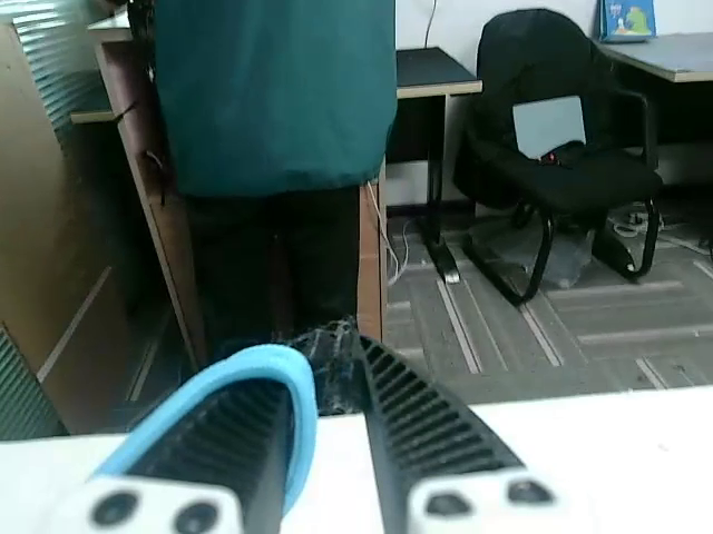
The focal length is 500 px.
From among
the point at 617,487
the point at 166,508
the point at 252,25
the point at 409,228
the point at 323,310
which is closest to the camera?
the point at 166,508

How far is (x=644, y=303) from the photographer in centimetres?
166.8

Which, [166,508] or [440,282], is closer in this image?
[166,508]

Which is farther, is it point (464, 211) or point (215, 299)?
point (464, 211)

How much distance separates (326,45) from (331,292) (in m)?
0.437

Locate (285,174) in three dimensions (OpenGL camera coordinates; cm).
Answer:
(-12.7, 14.7, -79.0)

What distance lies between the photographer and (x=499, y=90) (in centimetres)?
167.9

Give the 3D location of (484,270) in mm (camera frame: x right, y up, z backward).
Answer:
(434, -14, -1854)

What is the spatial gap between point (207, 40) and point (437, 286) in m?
1.255

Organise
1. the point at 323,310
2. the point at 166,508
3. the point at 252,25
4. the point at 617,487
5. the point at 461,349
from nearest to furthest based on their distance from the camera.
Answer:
the point at 166,508
the point at 617,487
the point at 252,25
the point at 323,310
the point at 461,349

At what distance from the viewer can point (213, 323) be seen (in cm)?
97.1

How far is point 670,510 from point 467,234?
176.7 centimetres

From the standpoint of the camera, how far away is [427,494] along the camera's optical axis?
0.248 ft

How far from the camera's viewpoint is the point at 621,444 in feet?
1.193

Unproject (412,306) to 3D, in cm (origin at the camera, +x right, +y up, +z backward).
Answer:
(15.8, -13.4, -171.1)

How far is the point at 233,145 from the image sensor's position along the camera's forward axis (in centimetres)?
76.7

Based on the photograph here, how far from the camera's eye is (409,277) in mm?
1856

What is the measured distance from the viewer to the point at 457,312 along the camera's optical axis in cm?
167.6

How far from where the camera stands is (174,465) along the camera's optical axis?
0.086 meters

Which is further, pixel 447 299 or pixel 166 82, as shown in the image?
pixel 447 299

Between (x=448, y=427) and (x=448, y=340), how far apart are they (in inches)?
59.11

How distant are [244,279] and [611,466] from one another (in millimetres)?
709

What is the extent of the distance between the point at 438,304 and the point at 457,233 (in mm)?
457
